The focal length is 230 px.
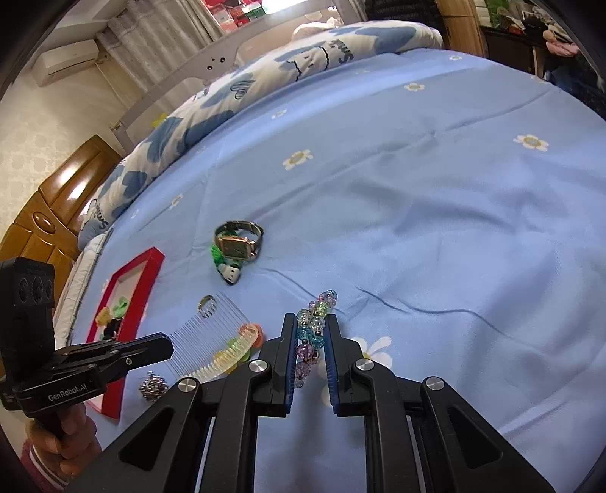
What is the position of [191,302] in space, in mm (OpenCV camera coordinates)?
(-134, 48, 241)

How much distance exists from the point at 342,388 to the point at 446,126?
0.324m

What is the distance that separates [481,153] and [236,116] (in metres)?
0.775

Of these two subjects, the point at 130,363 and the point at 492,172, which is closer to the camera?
the point at 130,363

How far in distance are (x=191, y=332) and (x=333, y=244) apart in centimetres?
16.8

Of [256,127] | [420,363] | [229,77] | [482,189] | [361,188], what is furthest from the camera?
[229,77]

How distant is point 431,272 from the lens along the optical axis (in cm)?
14.1

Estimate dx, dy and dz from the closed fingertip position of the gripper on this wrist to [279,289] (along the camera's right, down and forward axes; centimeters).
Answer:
(-2.5, -1.2, 6.6)

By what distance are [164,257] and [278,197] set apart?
0.757 ft

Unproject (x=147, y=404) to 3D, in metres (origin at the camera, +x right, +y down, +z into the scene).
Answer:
(-0.178, 0.159, 0.175)

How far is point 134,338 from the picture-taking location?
0.251m

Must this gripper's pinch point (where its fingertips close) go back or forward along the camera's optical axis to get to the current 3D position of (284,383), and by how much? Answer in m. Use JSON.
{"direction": "back", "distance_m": 0.059}

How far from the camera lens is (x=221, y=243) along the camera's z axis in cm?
22.7

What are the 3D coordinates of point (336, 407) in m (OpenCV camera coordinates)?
(0.009, 0.049, 0.067)

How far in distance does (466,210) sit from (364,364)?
15.2cm

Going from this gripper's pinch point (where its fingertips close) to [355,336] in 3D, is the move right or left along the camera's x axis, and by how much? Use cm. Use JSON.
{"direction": "right", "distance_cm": 2.9}

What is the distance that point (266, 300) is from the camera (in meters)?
0.195

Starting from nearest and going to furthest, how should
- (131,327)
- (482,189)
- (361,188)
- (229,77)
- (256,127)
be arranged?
(482,189) → (361,188) → (131,327) → (256,127) → (229,77)

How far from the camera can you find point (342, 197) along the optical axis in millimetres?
231

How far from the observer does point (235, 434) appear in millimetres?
47

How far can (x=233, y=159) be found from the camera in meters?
0.447

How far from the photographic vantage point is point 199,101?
72.3 cm

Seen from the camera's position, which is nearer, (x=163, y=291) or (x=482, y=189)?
(x=482, y=189)

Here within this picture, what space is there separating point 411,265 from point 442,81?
1.534 ft

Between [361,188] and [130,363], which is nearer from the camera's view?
[130,363]

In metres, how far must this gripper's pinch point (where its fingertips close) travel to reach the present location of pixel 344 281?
0.054

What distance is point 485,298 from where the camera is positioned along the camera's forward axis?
0.107 m
